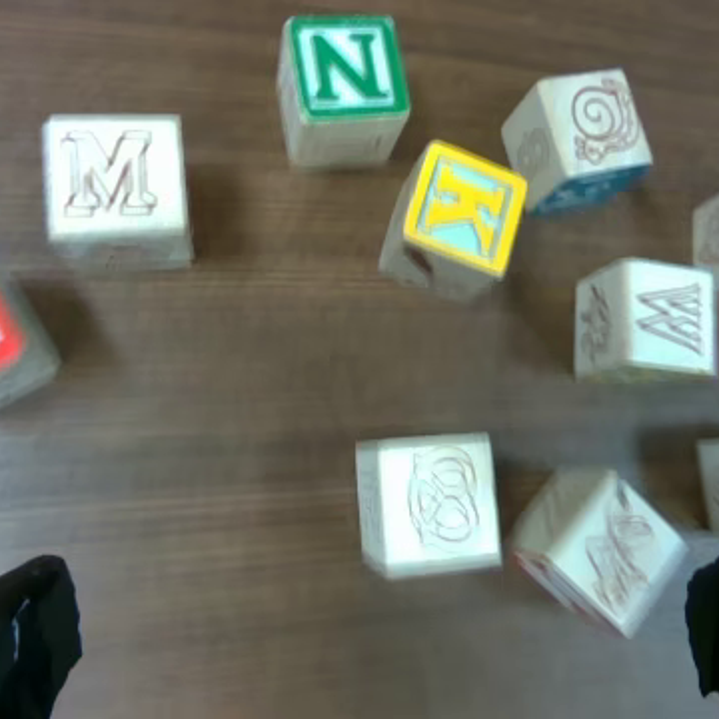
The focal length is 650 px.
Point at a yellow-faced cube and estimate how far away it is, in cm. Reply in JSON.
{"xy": [458, 212], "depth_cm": 17.2}
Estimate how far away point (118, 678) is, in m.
0.163
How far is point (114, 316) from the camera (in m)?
0.177
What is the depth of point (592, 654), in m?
0.193
